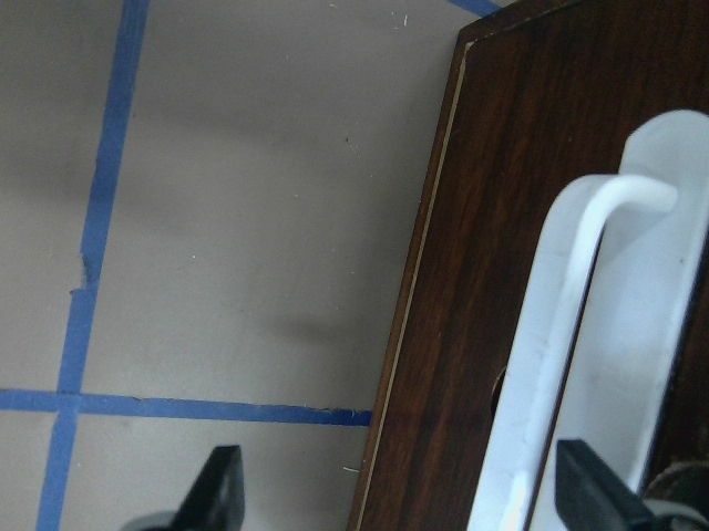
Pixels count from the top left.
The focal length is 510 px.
distance camera the point at (275, 194)
Give it in centimeters. Use a full sentence.
Answer:
The depth of the point at (275, 194) is 26.1 cm.
Is it more than 50 cm from the camera to the point at (314, 300)?
Answer:
no
In this image, which is closer: the point at (628, 408) or the point at (296, 184)? Use a full sentence.
Answer:
Of the point at (628, 408) and the point at (296, 184), the one in front from the camera's view is the point at (628, 408).
Estimate the distance between the camera and the point at (52, 355). Give it in centimeters. Use a full sentence.
Answer:
The camera is separated from the point at (52, 355) by 23.4 cm.
Guess how far the point at (456, 364) is from the lens. Give it in centimeters. Use a full sentence.
Answer:
By my estimate, the point at (456, 364) is 23.9 cm from the camera.
What distance is the point at (19, 301) from the camera at in centimeters? Use a full sentence.
Answer:
The range from the camera to the point at (19, 301) is 22.6 cm.
Roughly how far is the point at (456, 364) from the point at (628, 408) in the actual scene in centimeters? Use a full sentence.
Answer:
The 3D distance between the point at (456, 364) and the point at (628, 408) comes to 10.6 cm.
Let me check the distance from the point at (19, 301) to the point at (52, 355). Give it in centimeters. Use a full sentence.
Answer:
Between the point at (19, 301) and the point at (52, 355), the distance is 2.9 cm.
